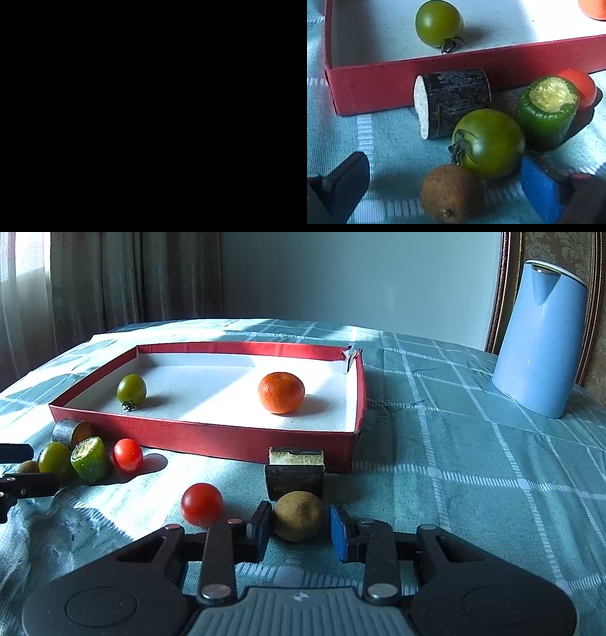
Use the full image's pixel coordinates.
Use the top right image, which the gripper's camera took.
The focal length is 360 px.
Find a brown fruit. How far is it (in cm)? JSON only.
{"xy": [451, 193], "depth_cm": 13.6}
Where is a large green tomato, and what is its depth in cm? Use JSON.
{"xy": [488, 144], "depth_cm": 15.5}
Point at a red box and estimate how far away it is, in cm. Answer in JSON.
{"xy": [407, 82], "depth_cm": 20.1}
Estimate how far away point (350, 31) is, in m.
0.292
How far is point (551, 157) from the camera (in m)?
0.181
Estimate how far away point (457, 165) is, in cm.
14.8
